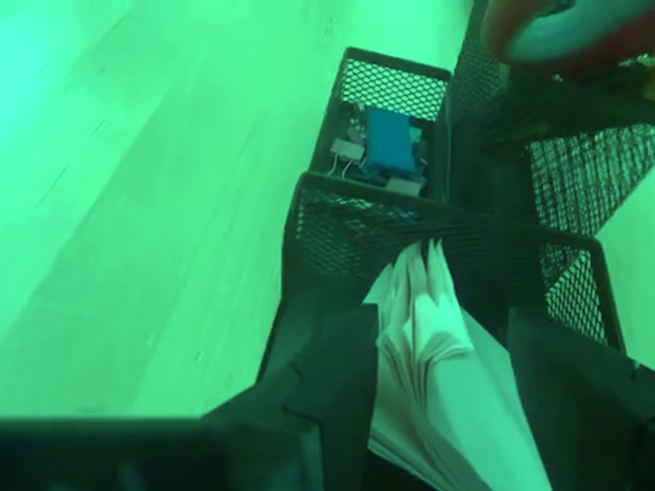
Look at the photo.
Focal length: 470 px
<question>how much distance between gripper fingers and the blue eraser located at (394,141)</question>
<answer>About 131 millimeters.</answer>
